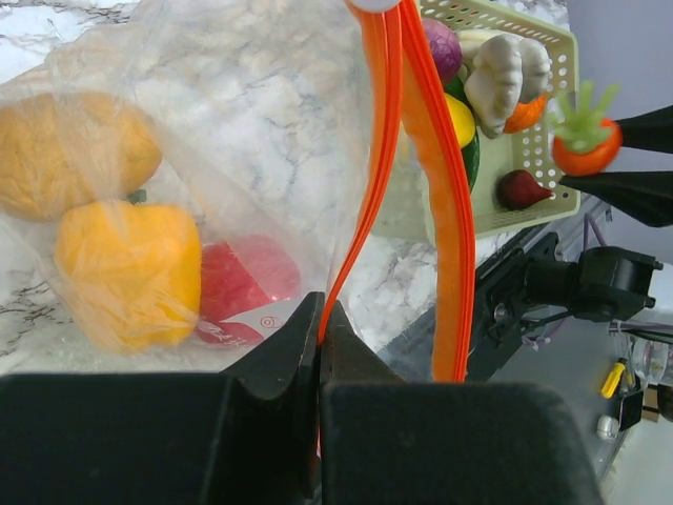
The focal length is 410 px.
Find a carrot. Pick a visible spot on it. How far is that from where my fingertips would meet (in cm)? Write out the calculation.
Where the fingertips would meet: pixel (321, 309), depth ≈ 14.9 cm
Carrot: pixel (587, 139), depth ≈ 26.6 cm
Forward = object depth − fingertip depth = 26.6 − 14.9 = 11.7 cm
Right of the fingertips ≈ 16.8 cm
Down from the fingertips ≈ -9.6 cm
Distance = √(forward² + right² + down²) = √(11.7² + 16.8² + (-9.6)²) = 22.6 cm
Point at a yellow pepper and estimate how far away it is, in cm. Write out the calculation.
Location: (127, 258)
Edges: (128, 203), (128, 351)
Size in the image = 351 − 203 = 148 px
Real size ≈ 8.3 cm
Distance = focal length × real size ÷ size in the image = 410 × 8.3 ÷ 148 = 23.0 cm
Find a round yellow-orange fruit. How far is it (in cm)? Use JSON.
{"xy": [76, 149], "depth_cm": 22.4}
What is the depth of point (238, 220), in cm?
31.9
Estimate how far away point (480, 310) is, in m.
0.524
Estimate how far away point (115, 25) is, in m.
0.259
